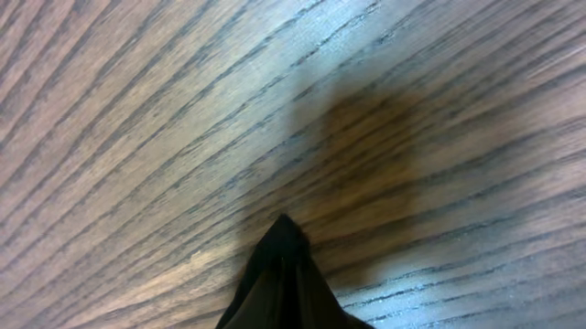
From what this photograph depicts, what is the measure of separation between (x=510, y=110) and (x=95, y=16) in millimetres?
126

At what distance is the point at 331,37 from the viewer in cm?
8.1

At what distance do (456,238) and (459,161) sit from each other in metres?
0.023

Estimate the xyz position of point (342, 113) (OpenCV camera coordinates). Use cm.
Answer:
(1.5, -1.4, 8.5)

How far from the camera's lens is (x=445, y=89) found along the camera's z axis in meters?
0.077

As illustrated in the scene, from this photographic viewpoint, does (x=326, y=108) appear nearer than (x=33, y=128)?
Yes

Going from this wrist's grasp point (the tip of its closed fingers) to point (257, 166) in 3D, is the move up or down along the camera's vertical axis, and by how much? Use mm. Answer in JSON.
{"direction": "up", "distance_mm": 34}

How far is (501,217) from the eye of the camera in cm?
8.1

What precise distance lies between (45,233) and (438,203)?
15.0 centimetres

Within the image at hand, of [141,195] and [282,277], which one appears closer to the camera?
[282,277]

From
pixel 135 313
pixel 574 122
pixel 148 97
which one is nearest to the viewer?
pixel 574 122

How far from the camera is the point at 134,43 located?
0.094m

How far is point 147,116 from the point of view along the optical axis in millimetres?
99

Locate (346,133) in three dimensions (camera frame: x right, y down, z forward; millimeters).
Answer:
(16, -9, 86)

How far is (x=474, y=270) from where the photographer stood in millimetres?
85

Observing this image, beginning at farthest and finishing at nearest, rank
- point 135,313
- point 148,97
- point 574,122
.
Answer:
1. point 135,313
2. point 148,97
3. point 574,122

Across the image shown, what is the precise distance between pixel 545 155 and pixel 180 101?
0.104 m

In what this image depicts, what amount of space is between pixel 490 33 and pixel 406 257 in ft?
0.211

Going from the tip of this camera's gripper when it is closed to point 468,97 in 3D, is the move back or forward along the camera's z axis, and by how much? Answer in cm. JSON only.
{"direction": "back", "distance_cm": 1.8}

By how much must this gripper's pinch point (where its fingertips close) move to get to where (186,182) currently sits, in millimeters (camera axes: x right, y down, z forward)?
(-35, -28, 6)

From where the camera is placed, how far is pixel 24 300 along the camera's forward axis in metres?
0.134

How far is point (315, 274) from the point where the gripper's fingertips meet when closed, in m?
0.020

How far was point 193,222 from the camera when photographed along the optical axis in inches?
4.10

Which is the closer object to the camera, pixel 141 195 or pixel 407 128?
pixel 407 128

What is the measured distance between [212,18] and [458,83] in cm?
7.1

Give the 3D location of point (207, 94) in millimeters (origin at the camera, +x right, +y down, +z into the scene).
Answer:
(-26, -22, 93)

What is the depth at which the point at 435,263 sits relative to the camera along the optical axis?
0.088 meters
